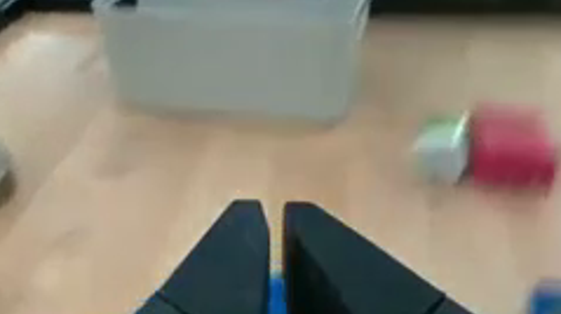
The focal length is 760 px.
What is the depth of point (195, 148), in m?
0.527
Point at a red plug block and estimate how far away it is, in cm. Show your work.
Position in the image: (512, 148)
Endpoints: (470, 147), (557, 147)
Span in the image = 557 - 470 = 87 px
Real span ≈ 5.0 cm
Depth = focal length × real span / span in the image = 760 × 5.0 / 87 = 43.7 cm
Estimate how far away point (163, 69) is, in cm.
56.0
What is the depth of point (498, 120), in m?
0.480
